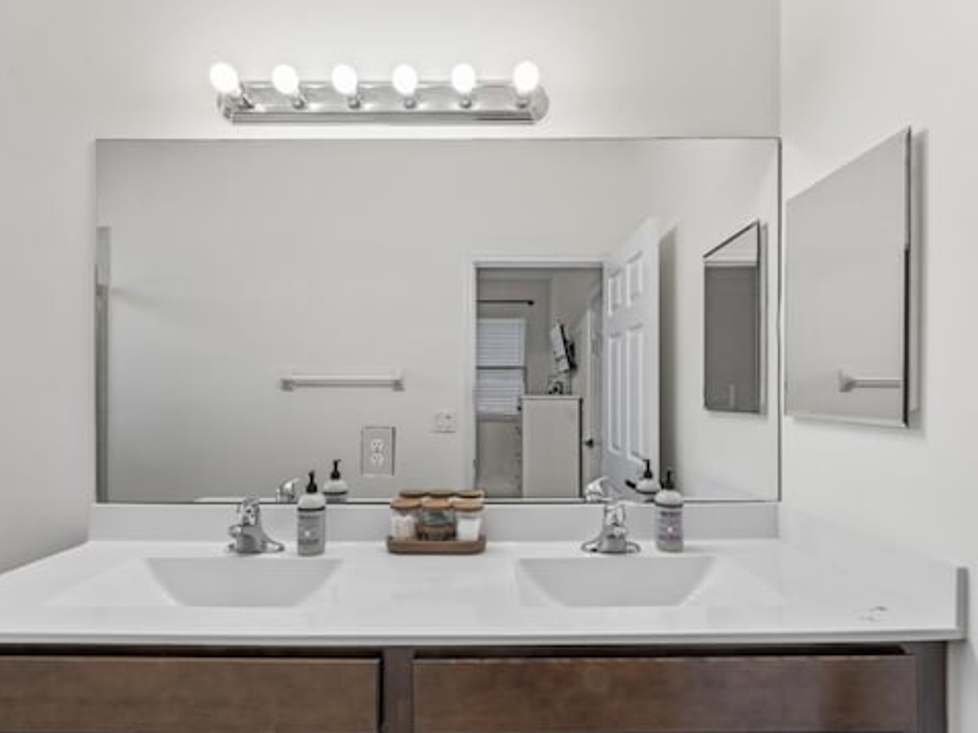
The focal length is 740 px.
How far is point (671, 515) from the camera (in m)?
1.629
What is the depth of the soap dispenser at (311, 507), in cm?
159.9
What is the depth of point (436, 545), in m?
1.629
